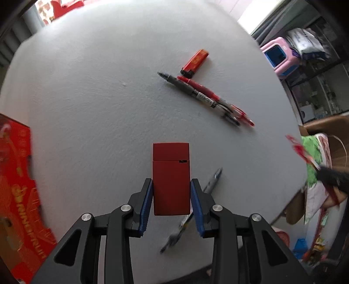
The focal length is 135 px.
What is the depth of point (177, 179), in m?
0.114
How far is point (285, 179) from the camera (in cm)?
18.8
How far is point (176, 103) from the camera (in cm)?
15.9
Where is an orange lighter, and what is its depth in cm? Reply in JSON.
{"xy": [195, 63], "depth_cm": 16.6}
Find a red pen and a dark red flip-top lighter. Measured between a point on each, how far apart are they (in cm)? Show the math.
Red pen: pixel (209, 94), depth ≈ 16.3 cm
Dark red flip-top lighter: pixel (170, 175), depth ≈ 11.5 cm
Difference across the image ≈ 10.8 cm
Depth difference = 16.3 − 11.5 = 4.8 cm
Total distance = √(difference across the image² + depth difference²) = √(10.8² + 4.8²) = 11.8 cm
